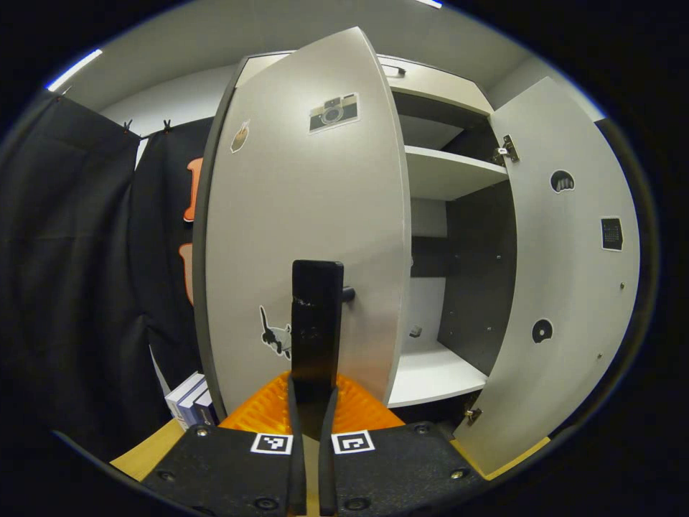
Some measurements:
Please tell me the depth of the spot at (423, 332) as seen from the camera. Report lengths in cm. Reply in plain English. I'd estimate 17.4 cm.
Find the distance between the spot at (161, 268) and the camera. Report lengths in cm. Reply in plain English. The spot at (161, 268) sits about 16.2 cm away.
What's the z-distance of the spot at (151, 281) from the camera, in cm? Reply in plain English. Around 16.0 cm.
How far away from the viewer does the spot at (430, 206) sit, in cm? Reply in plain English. 17.4 cm, roughly.
